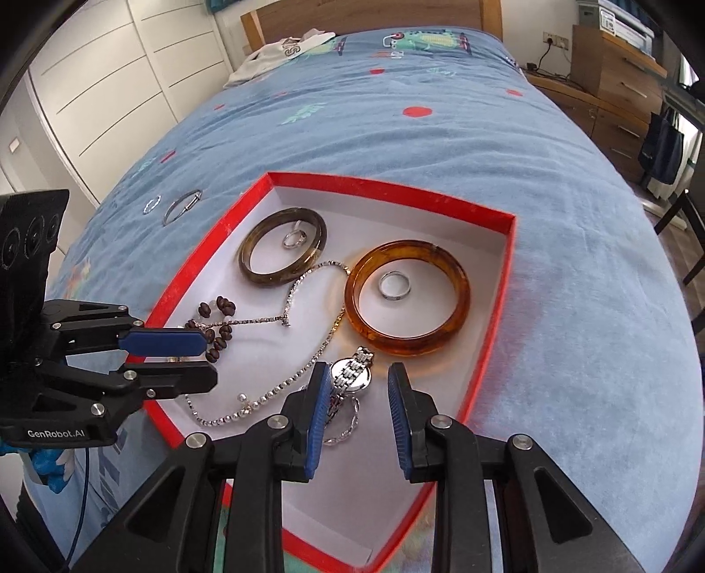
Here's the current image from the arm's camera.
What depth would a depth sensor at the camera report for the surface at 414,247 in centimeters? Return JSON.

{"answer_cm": 17}

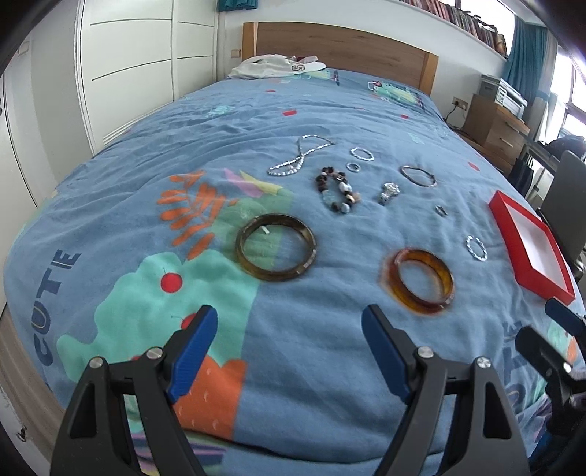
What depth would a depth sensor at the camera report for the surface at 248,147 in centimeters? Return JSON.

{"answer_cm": 33}

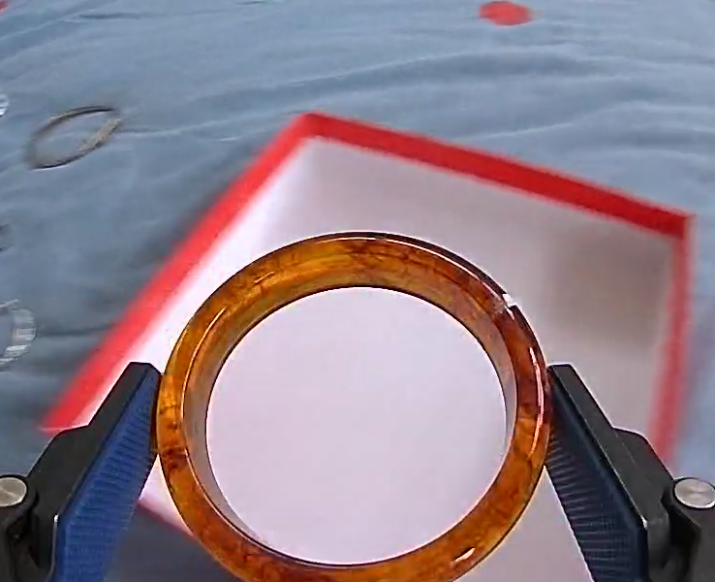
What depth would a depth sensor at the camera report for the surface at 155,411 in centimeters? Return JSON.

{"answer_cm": 11}

